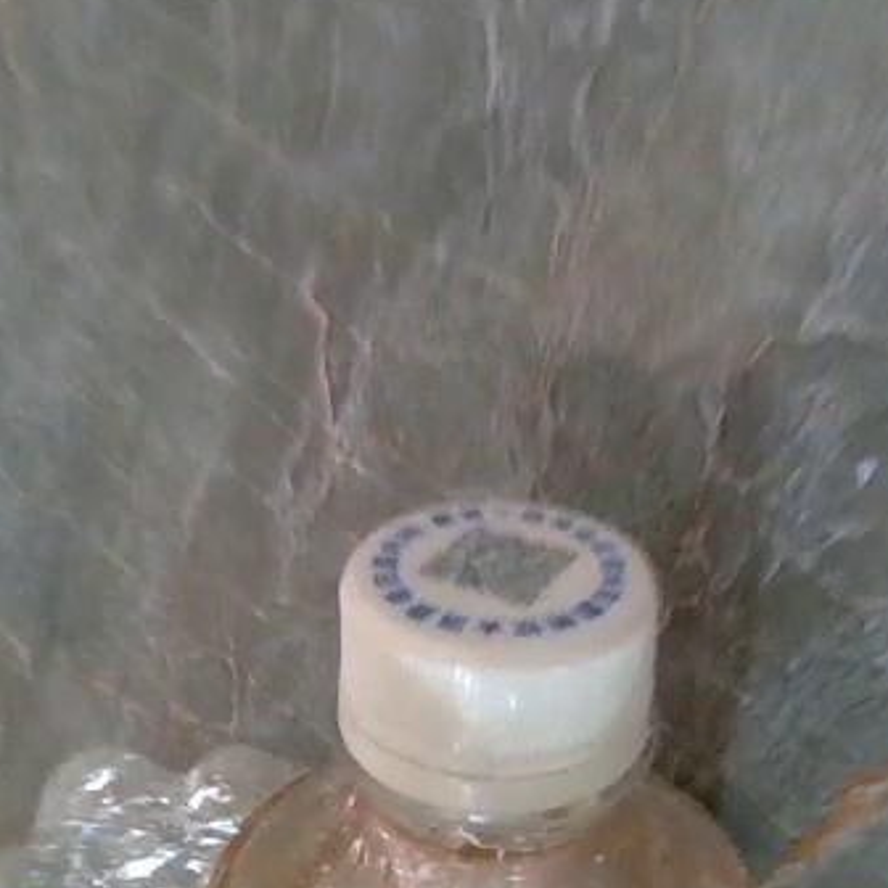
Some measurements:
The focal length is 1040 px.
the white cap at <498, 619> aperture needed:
28 mm
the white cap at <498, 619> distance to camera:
89 mm
